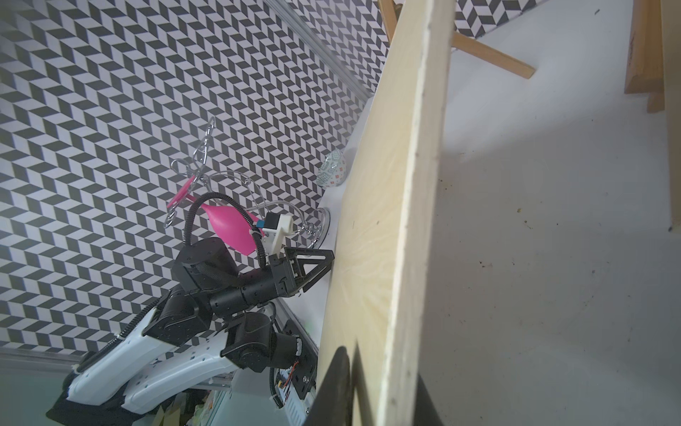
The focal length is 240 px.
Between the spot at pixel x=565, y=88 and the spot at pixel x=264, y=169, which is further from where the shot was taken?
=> spot at pixel x=264, y=169
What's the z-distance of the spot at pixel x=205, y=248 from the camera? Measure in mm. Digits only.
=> 365
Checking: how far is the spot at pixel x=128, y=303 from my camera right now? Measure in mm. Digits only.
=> 590
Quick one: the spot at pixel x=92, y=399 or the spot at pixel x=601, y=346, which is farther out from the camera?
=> spot at pixel x=92, y=399
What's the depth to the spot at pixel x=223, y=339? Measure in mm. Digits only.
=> 412
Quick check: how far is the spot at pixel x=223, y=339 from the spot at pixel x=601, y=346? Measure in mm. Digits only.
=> 488
